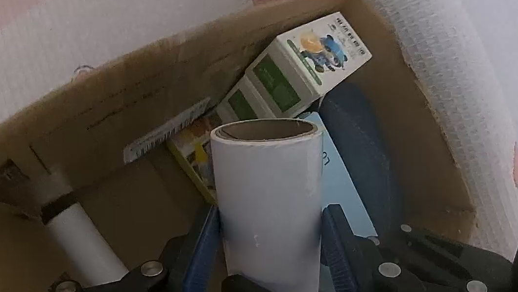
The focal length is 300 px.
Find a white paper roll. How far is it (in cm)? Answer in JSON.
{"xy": [266, 161], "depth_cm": 9.8}
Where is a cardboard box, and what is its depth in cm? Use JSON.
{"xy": [89, 108], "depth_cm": 11.2}
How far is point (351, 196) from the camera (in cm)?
23.5
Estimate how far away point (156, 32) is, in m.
0.306
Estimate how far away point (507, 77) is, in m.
0.246
